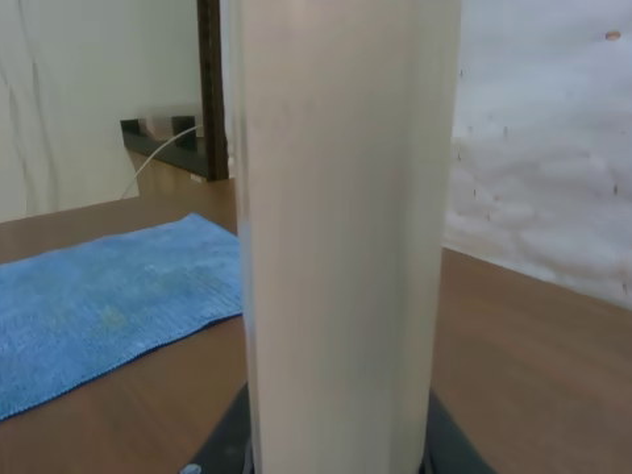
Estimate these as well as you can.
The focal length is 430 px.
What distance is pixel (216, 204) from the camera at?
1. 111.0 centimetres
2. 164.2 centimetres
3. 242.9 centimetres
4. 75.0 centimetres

4.

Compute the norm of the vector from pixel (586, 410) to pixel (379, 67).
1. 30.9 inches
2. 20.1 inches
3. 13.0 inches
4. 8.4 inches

3.

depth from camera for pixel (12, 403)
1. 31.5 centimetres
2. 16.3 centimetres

1.

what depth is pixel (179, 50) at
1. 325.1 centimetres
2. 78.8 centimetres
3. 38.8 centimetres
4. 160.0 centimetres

4.

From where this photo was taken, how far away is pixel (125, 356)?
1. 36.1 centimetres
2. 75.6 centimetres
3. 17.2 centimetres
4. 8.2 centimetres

1.

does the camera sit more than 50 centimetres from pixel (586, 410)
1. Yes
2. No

2.

